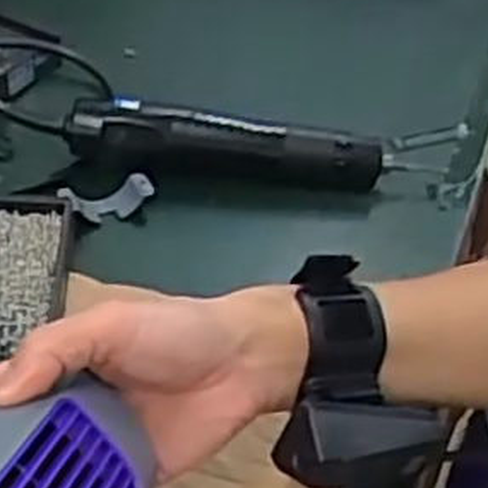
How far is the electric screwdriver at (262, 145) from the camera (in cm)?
64.0
